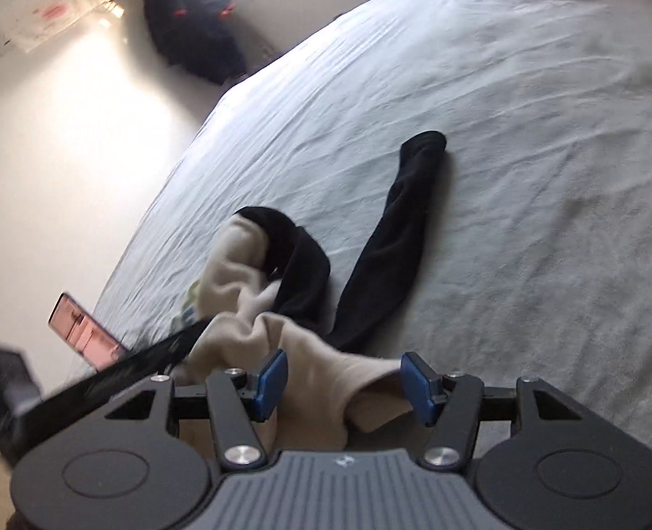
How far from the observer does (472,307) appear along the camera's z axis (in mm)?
180

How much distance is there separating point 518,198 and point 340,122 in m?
0.331

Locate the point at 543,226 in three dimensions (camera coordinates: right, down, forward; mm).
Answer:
(133, -25, 177)

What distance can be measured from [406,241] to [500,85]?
0.211 metres

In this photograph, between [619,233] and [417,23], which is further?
[417,23]

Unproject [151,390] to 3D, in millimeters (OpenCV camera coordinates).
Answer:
(-48, 34, 80)

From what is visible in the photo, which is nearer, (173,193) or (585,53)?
(585,53)

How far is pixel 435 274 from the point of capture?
0.691ft

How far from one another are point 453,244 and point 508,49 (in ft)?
0.941

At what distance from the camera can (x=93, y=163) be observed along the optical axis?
1.612 m

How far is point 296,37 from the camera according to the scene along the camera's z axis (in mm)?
2199

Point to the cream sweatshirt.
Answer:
(248, 328)

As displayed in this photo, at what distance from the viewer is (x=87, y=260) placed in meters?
1.520

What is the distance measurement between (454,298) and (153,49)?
111.85 inches

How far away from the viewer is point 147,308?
610mm

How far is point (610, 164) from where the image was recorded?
0.525ft

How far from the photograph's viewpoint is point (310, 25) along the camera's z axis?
6.895 ft

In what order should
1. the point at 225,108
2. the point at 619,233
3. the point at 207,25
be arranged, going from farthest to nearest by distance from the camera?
the point at 207,25
the point at 225,108
the point at 619,233
